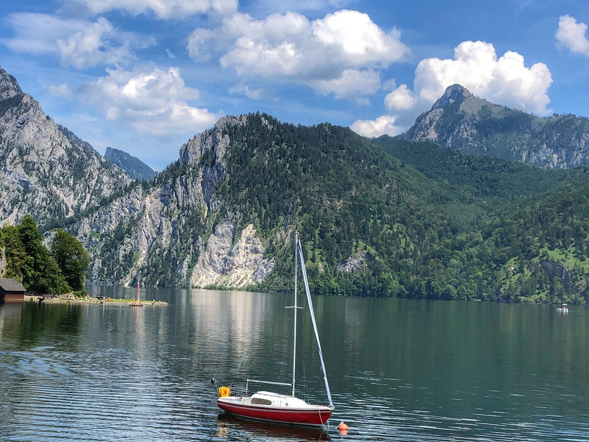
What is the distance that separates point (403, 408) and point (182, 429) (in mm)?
23911

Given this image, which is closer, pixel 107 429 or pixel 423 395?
pixel 107 429

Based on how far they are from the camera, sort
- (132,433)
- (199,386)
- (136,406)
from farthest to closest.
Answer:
(199,386) → (136,406) → (132,433)

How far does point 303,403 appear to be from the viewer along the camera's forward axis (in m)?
59.8

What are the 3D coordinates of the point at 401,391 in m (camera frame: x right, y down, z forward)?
(11.89, 19.31, 79.57)

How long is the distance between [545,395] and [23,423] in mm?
57080

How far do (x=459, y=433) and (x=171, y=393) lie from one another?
29332 millimetres

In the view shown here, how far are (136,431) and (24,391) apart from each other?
62.3 ft

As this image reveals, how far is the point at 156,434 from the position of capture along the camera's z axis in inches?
2163

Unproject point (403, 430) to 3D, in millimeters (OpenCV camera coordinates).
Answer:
(9243, 18107, 60770)

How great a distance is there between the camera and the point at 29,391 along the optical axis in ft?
224

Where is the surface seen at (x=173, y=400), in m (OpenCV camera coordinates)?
(-12.18, 18.02, 68.64)

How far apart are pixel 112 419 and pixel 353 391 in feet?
96.0

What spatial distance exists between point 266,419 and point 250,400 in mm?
2256

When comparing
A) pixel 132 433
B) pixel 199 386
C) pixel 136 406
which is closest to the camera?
pixel 132 433

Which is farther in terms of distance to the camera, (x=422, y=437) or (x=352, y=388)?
(x=352, y=388)

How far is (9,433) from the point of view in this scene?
52153 mm

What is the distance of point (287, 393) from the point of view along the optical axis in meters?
76.6

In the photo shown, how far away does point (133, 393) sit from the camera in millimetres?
70668

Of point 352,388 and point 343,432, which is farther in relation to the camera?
point 352,388

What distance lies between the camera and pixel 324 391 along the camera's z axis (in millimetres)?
75365

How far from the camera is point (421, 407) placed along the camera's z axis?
7123 cm

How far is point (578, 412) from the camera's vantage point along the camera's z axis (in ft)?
240
